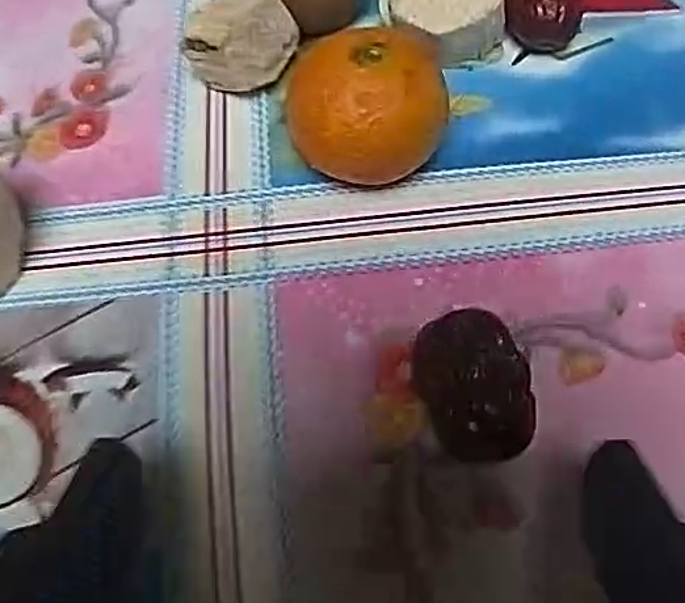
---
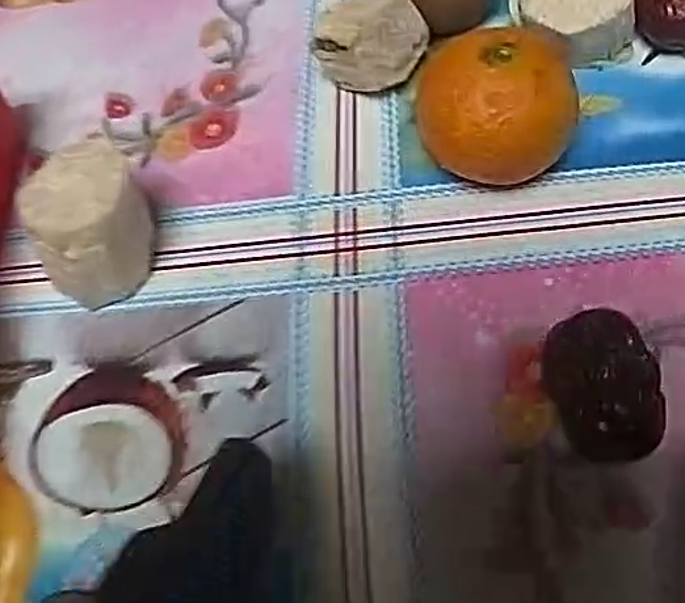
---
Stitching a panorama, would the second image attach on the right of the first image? no
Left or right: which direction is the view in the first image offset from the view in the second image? right
